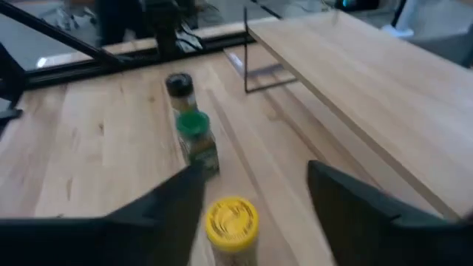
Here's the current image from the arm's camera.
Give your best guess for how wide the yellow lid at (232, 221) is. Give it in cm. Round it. I'd estimate 5 cm.
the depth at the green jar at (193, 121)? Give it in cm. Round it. Roughly 31 cm from the viewpoint.
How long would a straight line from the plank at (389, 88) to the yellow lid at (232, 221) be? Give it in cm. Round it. ~24 cm
